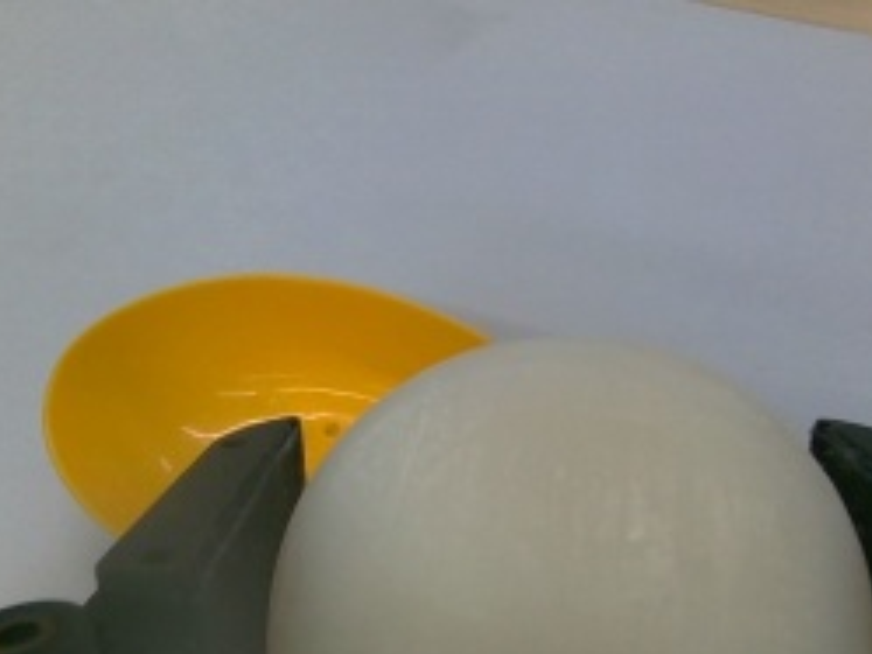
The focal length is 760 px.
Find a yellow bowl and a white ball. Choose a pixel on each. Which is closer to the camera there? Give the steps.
Yellow bowl: at (236, 351), depth ≈ 18.7 cm
White ball: at (576, 620), depth ≈ 6.4 cm
Compare the depths: 6.4 < 18.7
Answer: white ball
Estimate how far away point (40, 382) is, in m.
0.24
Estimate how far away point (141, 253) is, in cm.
26.5
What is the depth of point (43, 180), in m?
0.29
